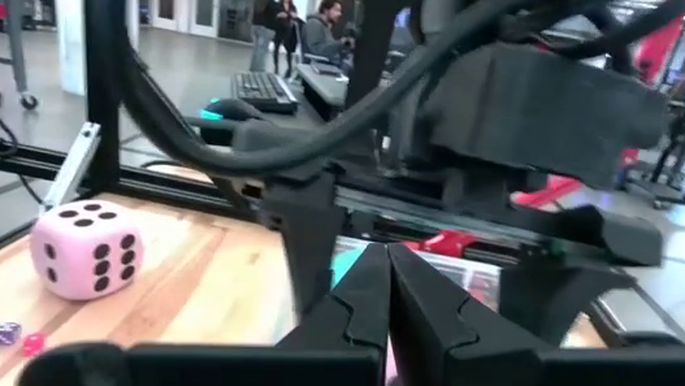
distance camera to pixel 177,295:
46.3 centimetres
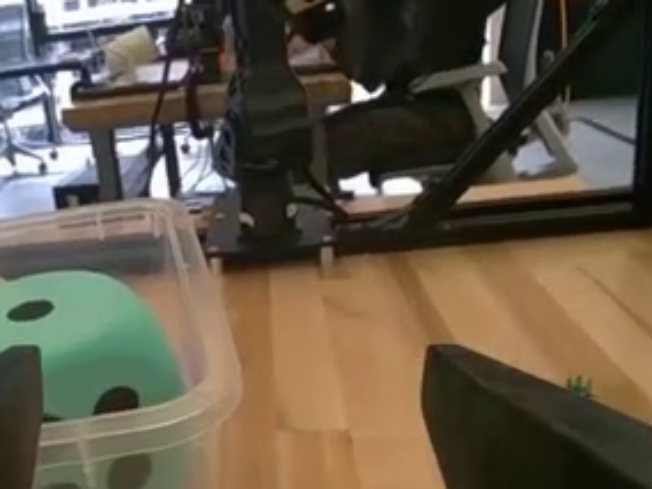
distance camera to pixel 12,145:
414.8 centimetres
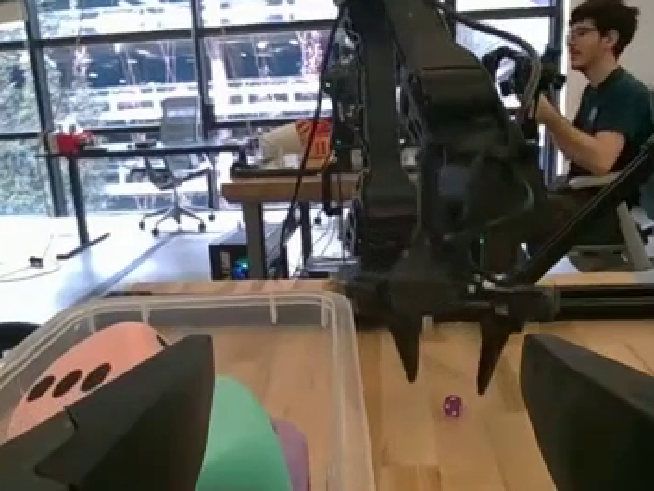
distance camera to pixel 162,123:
432.4 centimetres
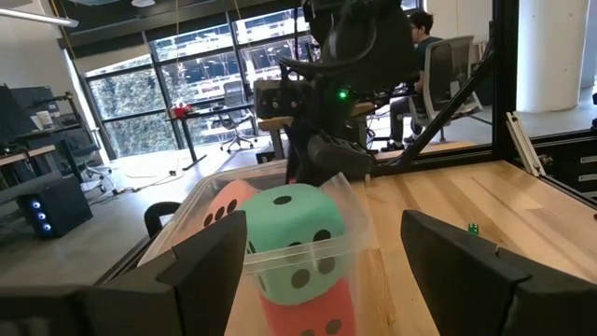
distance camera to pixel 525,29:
338.7 centimetres
